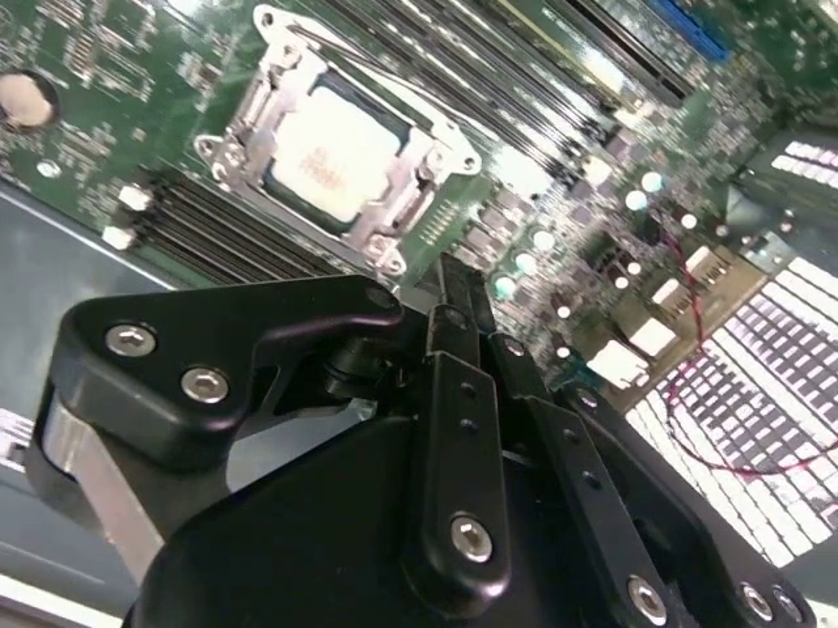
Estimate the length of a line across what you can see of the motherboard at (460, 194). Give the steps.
True size ~ 30.5 cm
Edges: (33, 194), (729, 194)
Size in pixels = 729 - 33 = 696 px
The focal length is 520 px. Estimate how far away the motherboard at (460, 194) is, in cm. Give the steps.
Depth = focal length * true size / size in pixels = 520 * 30.5 / 696 = 22.8 cm
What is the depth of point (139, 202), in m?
0.210
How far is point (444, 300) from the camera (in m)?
0.135
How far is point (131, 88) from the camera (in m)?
0.206
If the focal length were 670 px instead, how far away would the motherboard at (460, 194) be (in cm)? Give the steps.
Depth = focal length * true size / size in pixels = 670 * 30.5 / 696 = 29.4 cm
